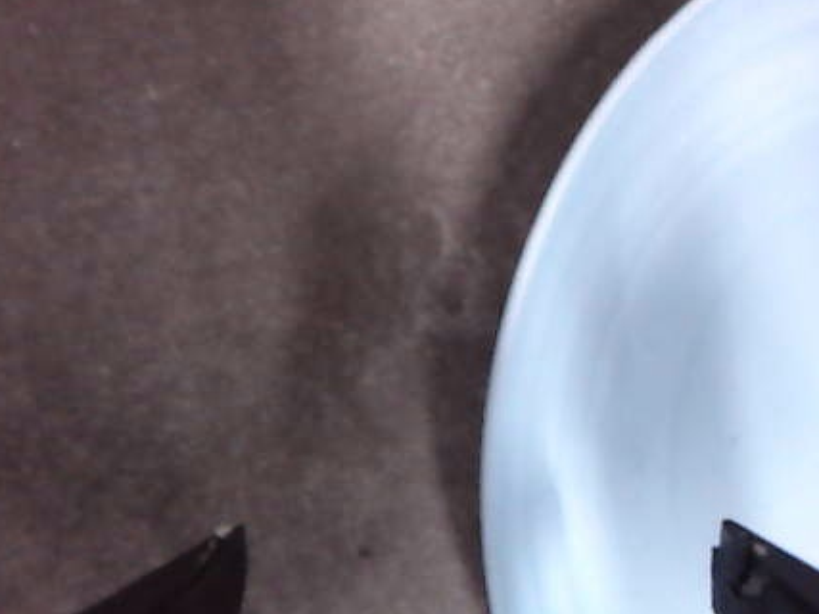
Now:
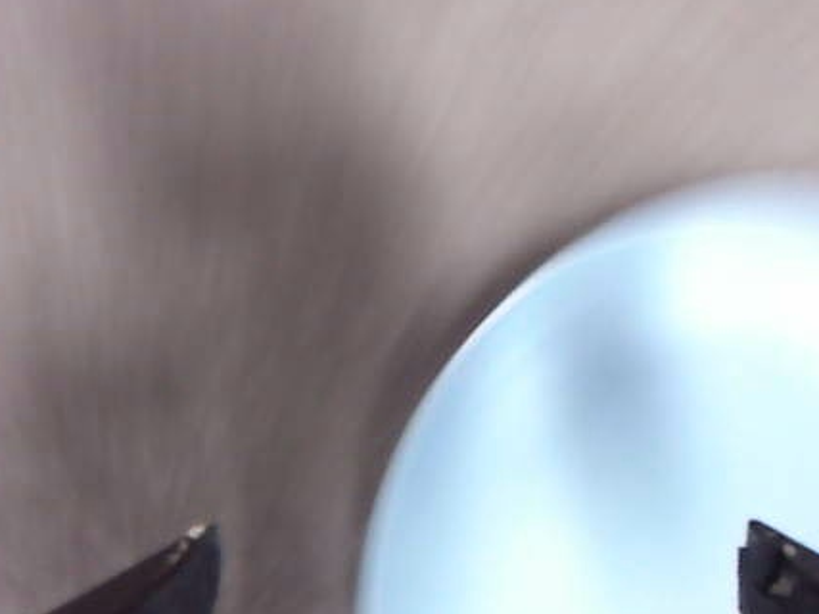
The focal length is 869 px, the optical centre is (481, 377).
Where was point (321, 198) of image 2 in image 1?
out of view
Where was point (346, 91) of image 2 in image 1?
out of view
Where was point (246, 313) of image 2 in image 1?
[202, 29]
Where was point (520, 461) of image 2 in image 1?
[605, 278]
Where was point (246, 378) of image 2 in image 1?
[203, 132]
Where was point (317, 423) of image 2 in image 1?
[312, 207]
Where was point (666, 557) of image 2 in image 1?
[787, 416]
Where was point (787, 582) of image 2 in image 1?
on the gripper
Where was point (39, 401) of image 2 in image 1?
out of view
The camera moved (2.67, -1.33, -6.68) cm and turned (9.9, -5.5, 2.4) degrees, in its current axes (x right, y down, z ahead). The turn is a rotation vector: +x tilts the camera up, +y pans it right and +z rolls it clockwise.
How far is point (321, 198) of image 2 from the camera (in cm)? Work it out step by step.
In image 1: out of view, so can't triangulate
Depth by eye ≈ 23.1 cm
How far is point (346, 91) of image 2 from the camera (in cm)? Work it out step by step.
In image 1: out of view, so can't triangulate
Depth by eye ≈ 23.7 cm
